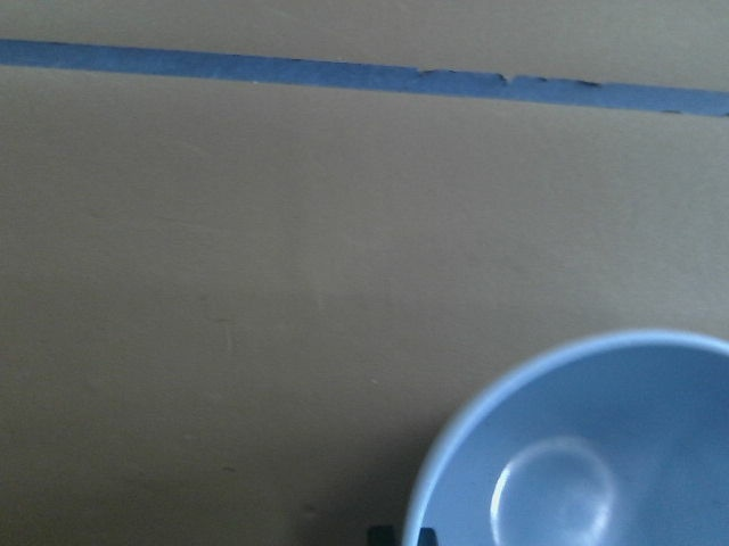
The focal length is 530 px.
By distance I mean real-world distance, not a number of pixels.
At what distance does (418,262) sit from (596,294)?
0.217 feet

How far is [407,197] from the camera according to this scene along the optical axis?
193 mm

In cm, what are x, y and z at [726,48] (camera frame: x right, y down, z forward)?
(13.9, -8.8, 20.2)

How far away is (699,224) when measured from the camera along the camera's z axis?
197 millimetres

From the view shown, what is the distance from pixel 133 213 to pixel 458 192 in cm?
11.7

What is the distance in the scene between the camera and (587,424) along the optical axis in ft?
0.59

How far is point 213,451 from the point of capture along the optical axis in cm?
18.6

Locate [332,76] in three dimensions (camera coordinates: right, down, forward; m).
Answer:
(-0.012, -0.073, 0.194)

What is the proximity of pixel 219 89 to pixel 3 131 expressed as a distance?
7.8 centimetres

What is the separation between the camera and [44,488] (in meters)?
0.18

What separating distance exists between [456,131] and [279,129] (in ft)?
0.21

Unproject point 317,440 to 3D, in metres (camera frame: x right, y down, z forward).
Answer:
(-0.017, 0.058, 0.187)

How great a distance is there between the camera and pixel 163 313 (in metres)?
0.19

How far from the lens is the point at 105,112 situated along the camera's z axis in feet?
0.63

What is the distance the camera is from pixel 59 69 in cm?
19.1

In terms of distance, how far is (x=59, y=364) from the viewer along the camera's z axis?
185 millimetres

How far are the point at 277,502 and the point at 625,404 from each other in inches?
4.84

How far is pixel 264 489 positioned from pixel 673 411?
14.0cm
